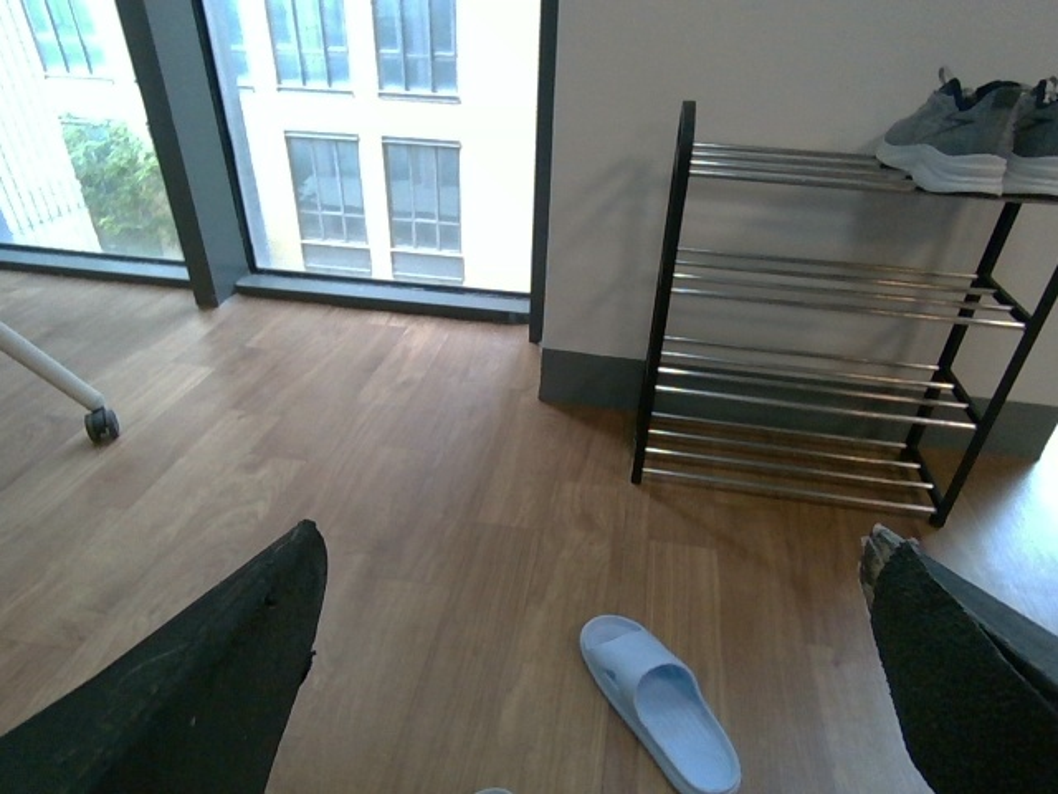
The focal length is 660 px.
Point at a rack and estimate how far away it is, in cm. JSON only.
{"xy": [835, 425], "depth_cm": 114.3}
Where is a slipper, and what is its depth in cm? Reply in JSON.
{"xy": [645, 682], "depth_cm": 70.9}
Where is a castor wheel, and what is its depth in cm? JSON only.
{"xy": [101, 422], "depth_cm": 107.7}
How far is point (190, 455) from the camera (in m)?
1.04
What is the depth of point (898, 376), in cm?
109.9
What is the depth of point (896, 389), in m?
1.10
